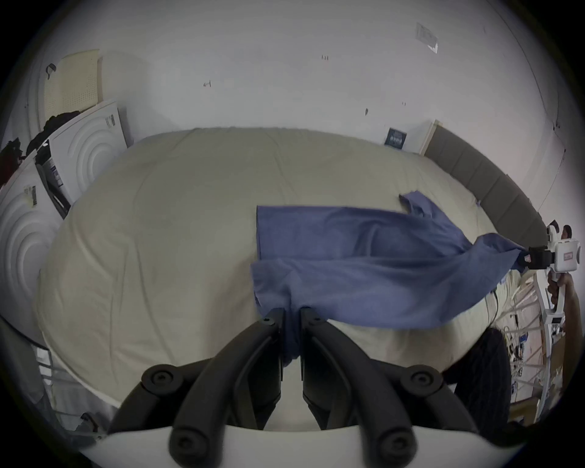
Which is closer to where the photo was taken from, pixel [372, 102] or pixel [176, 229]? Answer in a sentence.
Comparing pixel [372, 102] and pixel [176, 229], the smaller distance from the camera belongs to pixel [176, 229].

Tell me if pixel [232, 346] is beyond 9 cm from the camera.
Nope.

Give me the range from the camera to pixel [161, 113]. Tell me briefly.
The depth at pixel [161, 113] is 71.4 cm.

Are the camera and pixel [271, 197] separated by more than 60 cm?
Nope.

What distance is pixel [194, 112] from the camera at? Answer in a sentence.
Seen from the camera, pixel [194, 112] lies at a depth of 77.1 cm.

